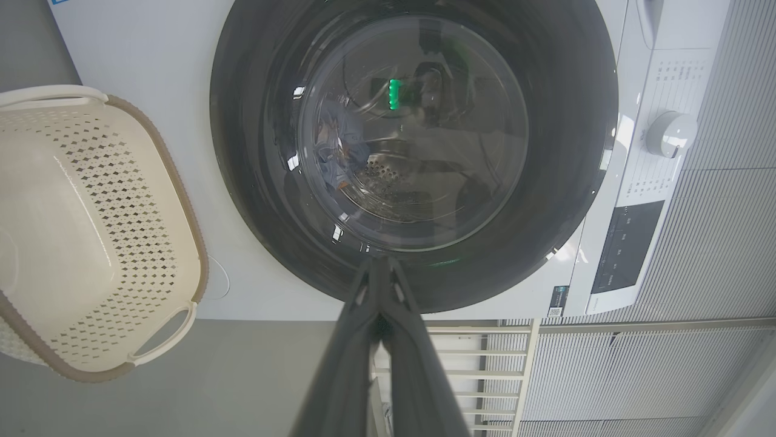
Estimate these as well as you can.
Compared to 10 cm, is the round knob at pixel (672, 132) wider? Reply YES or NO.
NO
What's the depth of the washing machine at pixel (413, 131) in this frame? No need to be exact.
approx. 38 cm
